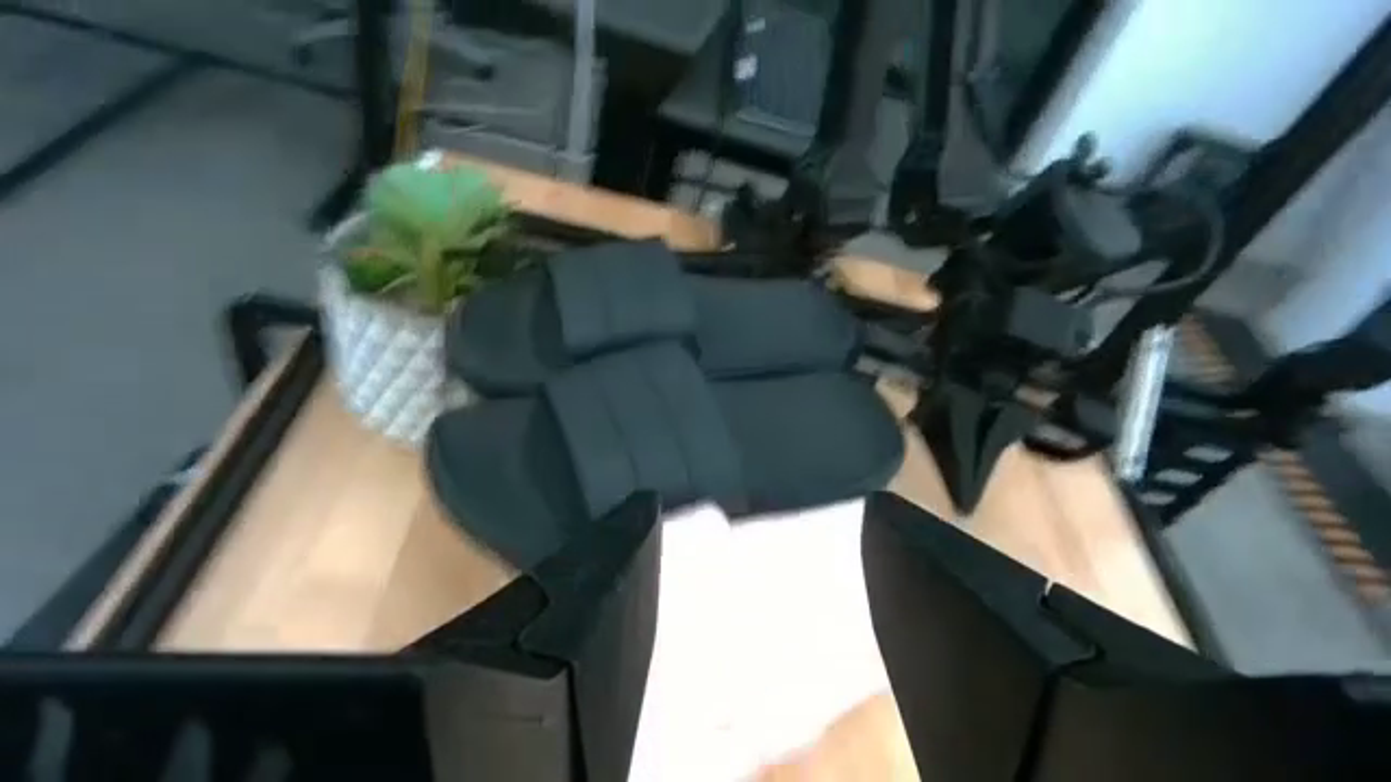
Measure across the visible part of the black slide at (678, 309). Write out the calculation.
Physical size ≈ 23.0 cm
Opposite edges: (448, 327), (834, 298)
Size in pixels = √((834 − 448)² + (327 − 298)²) = 387 px
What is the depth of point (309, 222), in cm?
183.5
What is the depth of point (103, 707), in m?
0.035
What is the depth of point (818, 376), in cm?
39.3
